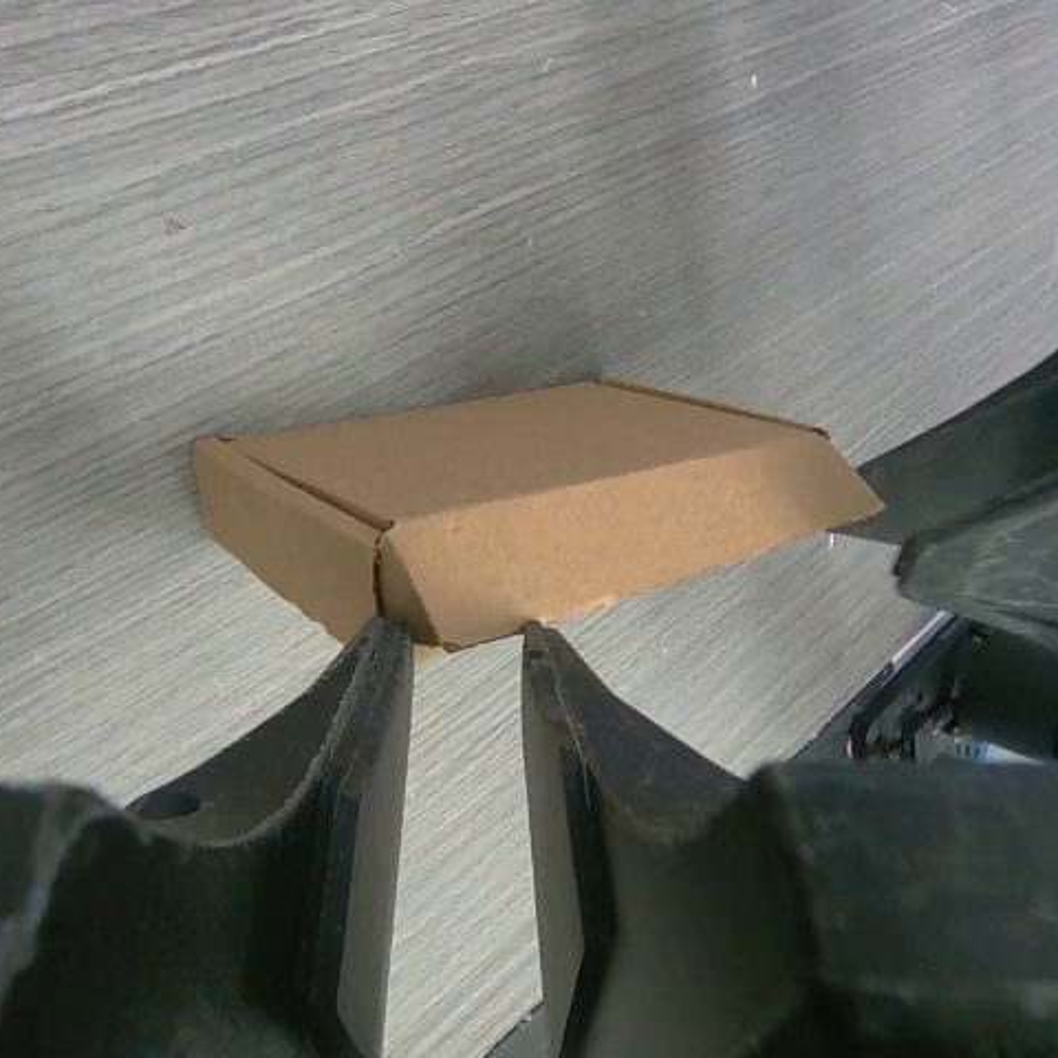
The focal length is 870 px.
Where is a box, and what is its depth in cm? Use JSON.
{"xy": [470, 519], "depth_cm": 15.1}
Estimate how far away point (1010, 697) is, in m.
0.445
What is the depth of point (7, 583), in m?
0.187
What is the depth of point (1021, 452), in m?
0.221
